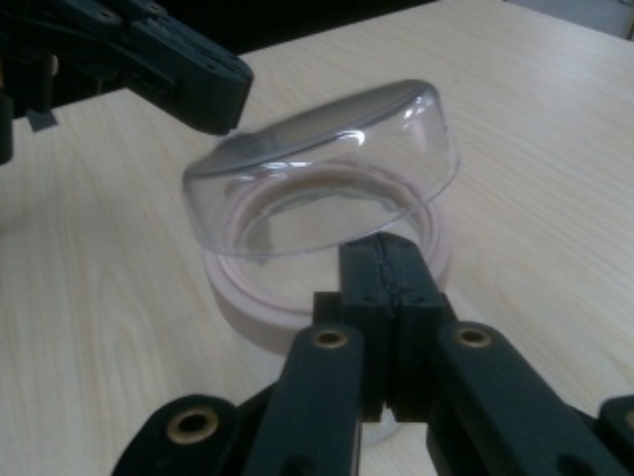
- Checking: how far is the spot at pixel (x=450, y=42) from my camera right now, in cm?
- 45.0 cm, roughly.
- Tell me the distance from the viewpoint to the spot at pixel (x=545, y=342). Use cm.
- 20.0 cm from the camera.
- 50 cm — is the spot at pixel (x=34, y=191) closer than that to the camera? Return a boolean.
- true
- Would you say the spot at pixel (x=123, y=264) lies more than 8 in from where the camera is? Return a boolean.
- true
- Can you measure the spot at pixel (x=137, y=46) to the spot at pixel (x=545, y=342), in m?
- Roughly 0.212 m in a straight line.
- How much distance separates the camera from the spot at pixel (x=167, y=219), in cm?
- 29.0 cm, roughly.
